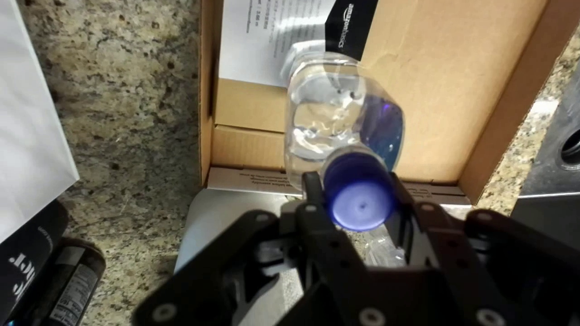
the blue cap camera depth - 14.3 centimetres
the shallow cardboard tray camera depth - 35.7 centimetres
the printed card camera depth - 29.2 centimetres
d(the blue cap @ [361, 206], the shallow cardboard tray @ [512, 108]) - 30.7 centimetres
